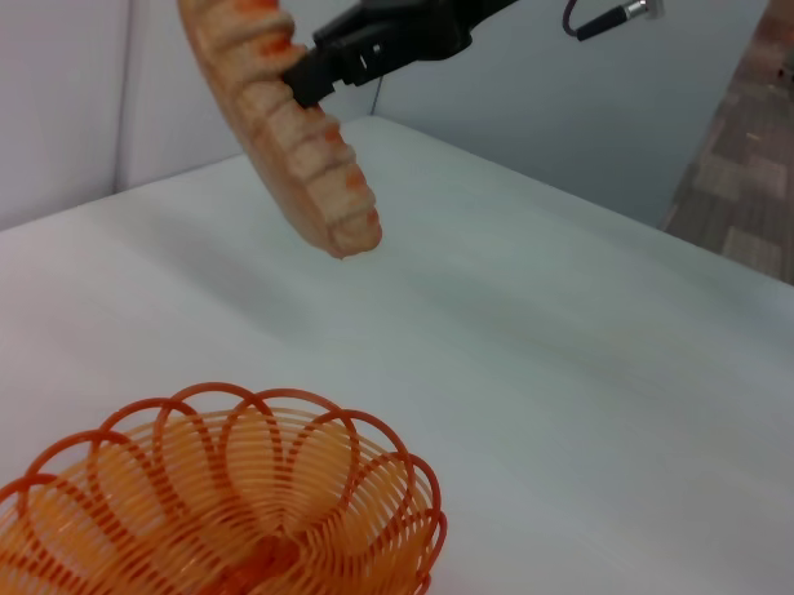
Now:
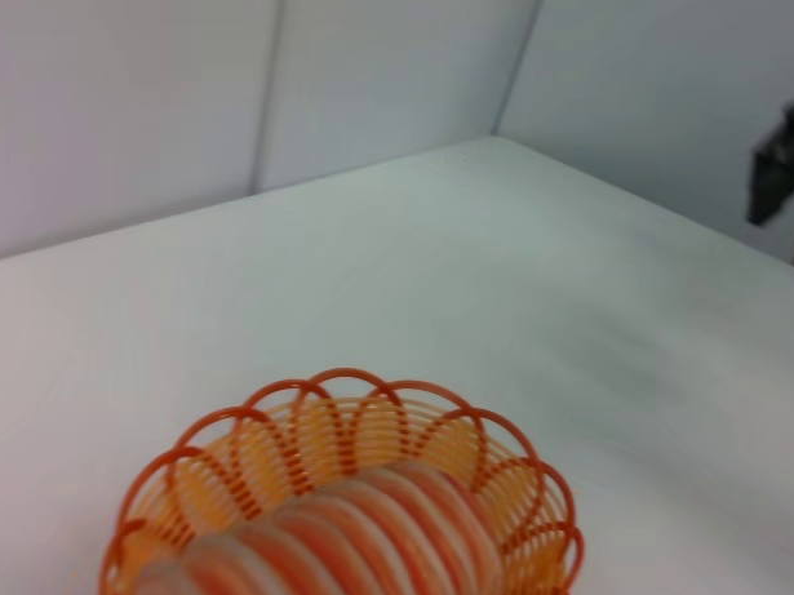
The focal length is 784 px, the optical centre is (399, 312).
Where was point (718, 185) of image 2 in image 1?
[587, 157]
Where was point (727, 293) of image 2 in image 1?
[597, 263]
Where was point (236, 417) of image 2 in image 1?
[93, 441]
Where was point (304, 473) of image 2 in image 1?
[172, 490]
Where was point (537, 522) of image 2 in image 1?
[408, 512]
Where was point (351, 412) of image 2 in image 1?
[220, 426]
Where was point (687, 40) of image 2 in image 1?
[550, 16]
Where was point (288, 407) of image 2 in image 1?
[150, 426]
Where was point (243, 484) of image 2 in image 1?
[105, 507]
